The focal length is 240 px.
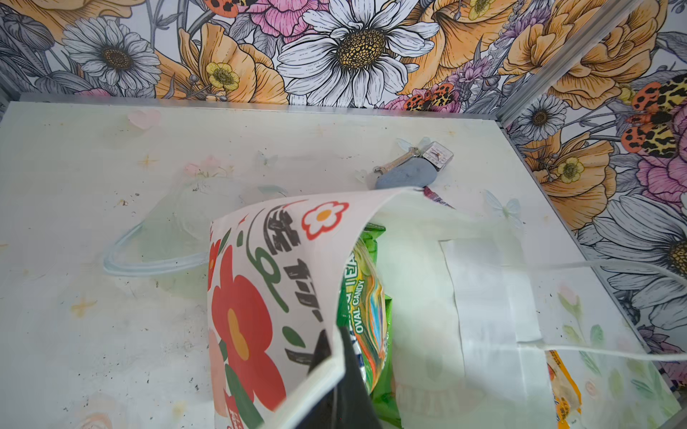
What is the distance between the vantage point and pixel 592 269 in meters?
0.58

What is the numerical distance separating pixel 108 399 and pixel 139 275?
0.13m

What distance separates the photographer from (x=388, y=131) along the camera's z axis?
0.60 metres

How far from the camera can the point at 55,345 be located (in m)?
0.28

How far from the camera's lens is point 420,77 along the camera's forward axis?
0.61m

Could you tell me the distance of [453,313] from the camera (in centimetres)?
23.3

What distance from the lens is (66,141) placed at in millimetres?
393

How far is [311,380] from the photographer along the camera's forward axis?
0.225ft

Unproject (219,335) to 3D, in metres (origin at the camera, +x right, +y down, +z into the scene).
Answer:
(-0.076, 0.079, 0.158)

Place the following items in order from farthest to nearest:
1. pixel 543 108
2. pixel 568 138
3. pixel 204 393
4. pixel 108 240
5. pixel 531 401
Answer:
pixel 543 108 > pixel 568 138 > pixel 108 240 > pixel 204 393 > pixel 531 401

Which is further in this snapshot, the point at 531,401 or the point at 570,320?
the point at 570,320

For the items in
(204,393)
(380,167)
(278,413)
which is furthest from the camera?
(380,167)

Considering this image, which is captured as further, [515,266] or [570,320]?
[570,320]

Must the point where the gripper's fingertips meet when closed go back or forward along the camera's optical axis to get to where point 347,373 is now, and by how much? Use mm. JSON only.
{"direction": "back", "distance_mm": 22}

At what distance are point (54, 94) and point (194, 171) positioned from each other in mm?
301

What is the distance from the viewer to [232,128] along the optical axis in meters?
0.49

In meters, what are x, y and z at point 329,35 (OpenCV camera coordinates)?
(-0.010, -0.311, 0.471)

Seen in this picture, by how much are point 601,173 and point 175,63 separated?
0.99 m

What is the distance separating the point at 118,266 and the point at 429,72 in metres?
0.71

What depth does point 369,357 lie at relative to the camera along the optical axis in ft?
0.53

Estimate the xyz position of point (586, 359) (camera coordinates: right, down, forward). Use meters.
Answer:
(0.474, 0.270, 0.453)

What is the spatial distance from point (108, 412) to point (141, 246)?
183 millimetres

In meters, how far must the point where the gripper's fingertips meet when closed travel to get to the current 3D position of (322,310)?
0.01

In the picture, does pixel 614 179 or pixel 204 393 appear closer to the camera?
pixel 204 393

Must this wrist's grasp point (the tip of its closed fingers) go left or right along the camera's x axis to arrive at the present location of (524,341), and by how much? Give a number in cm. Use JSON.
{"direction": "right", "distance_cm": 16.6}

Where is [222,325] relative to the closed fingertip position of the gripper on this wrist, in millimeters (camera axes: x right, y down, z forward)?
(-73, 22, 62)

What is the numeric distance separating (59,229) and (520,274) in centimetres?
56.6
